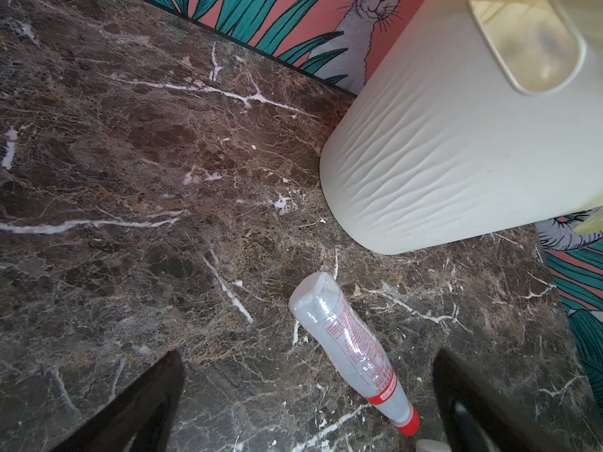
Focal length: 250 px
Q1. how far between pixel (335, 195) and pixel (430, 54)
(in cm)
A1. 18.4 centimetres

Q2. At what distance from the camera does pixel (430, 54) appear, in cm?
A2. 19.7 centimetres

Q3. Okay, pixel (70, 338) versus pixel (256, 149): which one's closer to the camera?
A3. pixel (70, 338)

